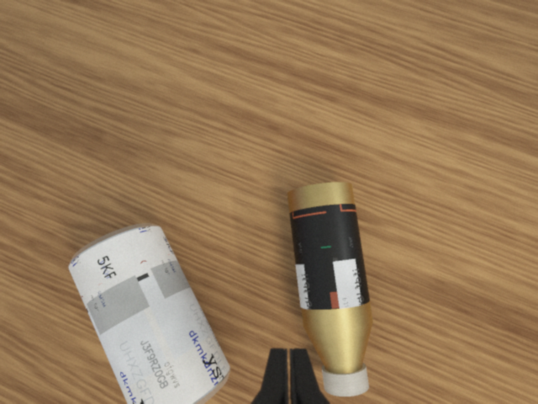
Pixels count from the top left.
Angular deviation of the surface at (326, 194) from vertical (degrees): 85
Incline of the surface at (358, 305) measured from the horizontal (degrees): 33
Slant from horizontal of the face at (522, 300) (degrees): 0
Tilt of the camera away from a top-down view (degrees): 9
